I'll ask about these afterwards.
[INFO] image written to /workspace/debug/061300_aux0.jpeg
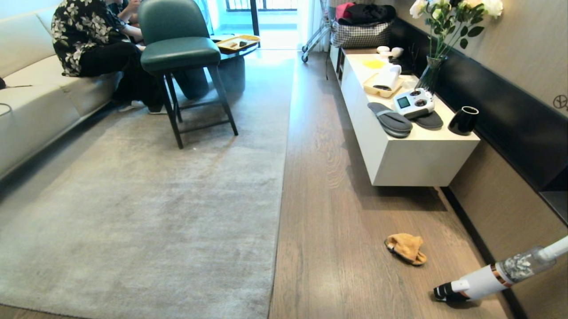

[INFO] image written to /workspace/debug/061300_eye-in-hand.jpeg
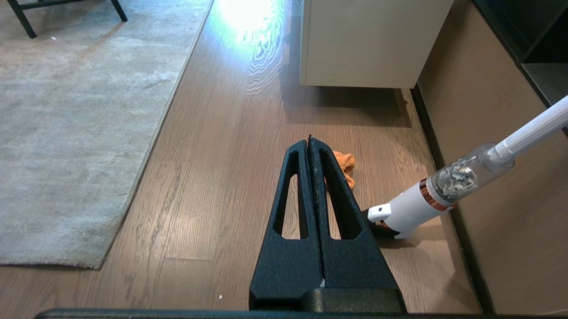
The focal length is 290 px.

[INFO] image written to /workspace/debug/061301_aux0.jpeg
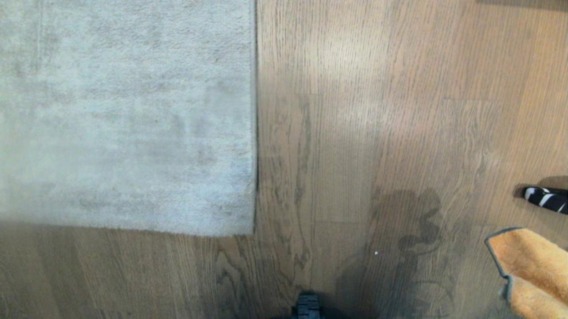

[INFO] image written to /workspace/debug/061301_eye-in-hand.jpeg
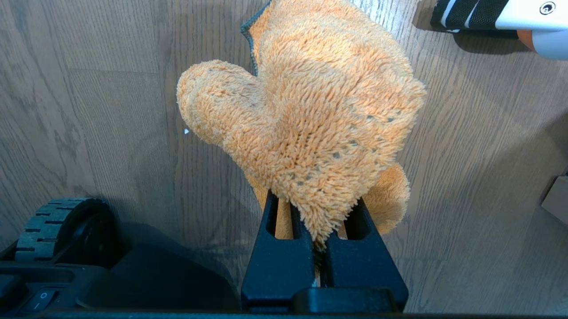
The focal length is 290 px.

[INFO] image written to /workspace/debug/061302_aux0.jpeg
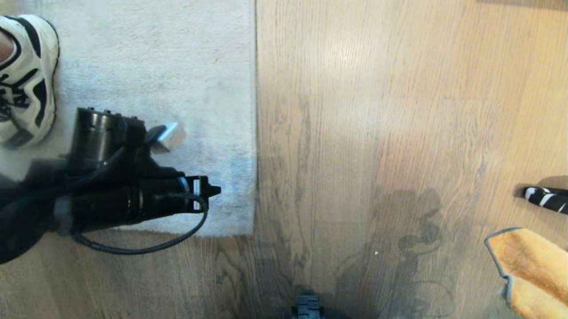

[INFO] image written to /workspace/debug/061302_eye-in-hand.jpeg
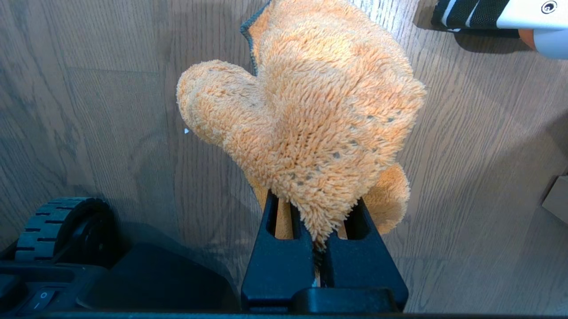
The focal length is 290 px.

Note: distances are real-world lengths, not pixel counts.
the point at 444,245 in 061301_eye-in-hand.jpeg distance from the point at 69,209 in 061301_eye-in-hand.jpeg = 0.627 meters.
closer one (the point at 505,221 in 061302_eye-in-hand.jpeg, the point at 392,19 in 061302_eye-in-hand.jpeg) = The point at 392,19 in 061302_eye-in-hand.jpeg.
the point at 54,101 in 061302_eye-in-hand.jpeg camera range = 0.417 meters.
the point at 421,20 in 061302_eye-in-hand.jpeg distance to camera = 0.370 meters.
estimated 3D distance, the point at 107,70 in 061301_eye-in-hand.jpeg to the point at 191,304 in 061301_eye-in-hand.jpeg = 0.356 meters.
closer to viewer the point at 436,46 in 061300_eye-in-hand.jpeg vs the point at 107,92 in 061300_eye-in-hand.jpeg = The point at 436,46 in 061300_eye-in-hand.jpeg.
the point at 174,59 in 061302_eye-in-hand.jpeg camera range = 0.392 meters.
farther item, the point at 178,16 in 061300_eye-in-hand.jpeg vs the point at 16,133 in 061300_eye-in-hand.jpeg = The point at 178,16 in 061300_eye-in-hand.jpeg.
